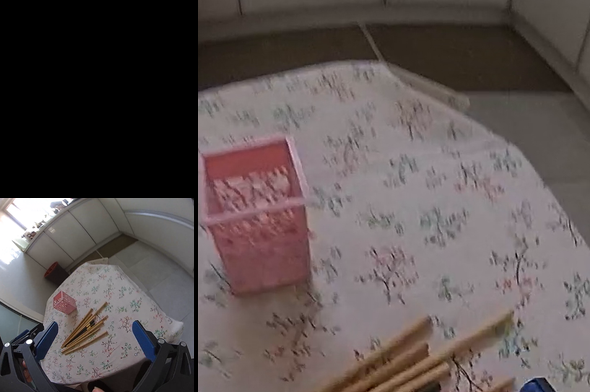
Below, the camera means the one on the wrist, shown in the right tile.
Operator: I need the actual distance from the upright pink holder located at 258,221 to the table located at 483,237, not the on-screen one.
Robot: 21.7 centimeters
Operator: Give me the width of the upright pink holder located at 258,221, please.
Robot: 7.1 centimeters
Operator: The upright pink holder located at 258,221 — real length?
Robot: 12.1 centimeters
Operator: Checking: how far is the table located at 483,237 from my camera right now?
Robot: 40.6 centimeters
